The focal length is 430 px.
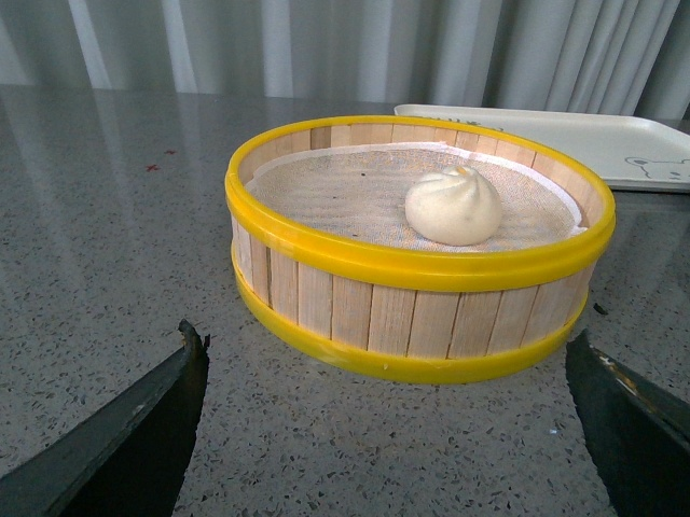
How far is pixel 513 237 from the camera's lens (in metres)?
0.268

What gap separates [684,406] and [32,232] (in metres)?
0.363

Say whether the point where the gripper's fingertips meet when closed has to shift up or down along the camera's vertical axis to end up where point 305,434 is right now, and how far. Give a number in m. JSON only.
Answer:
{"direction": "down", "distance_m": 0.047}

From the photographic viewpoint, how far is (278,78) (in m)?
0.699

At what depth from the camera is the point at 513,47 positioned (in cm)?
68.0

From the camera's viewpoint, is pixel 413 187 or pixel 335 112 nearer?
pixel 413 187

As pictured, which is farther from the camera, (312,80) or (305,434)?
(312,80)

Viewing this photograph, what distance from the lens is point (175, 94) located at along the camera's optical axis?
2.370 feet

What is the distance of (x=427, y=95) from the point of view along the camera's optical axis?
2.411 feet

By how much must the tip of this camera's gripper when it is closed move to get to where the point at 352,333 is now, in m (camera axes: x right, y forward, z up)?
(-0.006, 0.091, -0.009)

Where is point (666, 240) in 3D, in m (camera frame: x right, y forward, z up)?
(0.255, 0.337, 0.019)

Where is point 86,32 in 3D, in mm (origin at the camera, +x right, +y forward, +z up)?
(-391, 647, 353)

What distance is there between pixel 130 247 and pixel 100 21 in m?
0.554

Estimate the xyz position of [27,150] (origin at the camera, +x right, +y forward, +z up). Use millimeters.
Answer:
(-332, 446, 120)

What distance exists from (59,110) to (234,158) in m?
0.501

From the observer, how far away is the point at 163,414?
78 millimetres

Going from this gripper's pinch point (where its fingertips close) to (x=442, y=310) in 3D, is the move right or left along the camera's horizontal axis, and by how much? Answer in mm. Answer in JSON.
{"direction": "right", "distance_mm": 31}

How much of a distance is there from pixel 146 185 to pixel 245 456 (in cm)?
29.1

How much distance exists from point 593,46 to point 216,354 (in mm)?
727

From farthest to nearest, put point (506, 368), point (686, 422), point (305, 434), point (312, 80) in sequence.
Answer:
point (312, 80) → point (506, 368) → point (305, 434) → point (686, 422)

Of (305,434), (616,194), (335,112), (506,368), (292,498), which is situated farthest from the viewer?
(335,112)

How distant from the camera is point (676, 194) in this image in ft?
1.397

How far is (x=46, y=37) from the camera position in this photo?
0.683 m

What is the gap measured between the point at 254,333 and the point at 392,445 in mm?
92

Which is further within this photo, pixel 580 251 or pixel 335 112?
pixel 335 112

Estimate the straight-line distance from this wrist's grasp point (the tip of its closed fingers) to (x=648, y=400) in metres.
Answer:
0.052

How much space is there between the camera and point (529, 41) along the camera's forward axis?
657 mm
